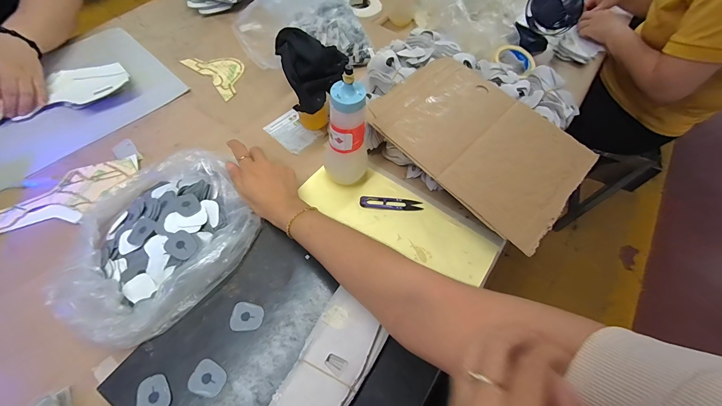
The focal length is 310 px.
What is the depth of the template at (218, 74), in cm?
65.5
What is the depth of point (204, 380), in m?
0.351
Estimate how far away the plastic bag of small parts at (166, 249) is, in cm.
41.2
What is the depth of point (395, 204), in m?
0.500
